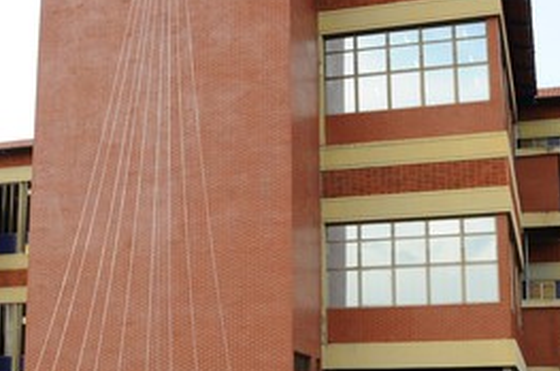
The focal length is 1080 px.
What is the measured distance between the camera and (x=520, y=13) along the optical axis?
3512 centimetres

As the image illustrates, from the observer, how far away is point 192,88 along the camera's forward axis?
3093 centimetres

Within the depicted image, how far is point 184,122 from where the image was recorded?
30622 millimetres

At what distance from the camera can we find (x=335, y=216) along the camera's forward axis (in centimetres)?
3211

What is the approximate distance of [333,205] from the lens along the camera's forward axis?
106 feet

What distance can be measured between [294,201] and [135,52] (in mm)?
6773

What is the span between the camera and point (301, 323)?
95.4ft

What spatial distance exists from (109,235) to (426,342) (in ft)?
30.8

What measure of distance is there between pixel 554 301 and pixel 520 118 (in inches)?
334

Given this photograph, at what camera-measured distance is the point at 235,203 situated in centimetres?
2949

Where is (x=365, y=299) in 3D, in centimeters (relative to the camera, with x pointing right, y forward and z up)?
(245, 3131, -329)

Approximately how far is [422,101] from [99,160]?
9.59 m

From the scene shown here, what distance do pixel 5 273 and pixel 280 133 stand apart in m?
19.2

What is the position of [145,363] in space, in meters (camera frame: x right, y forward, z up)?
(-3.66, 29.11, -4.85)

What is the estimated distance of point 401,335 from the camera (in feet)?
100

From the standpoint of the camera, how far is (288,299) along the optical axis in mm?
28225

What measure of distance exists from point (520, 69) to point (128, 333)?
18.0 m

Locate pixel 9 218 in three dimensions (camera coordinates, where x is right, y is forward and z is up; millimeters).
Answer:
(-11404, 44888, -1369)
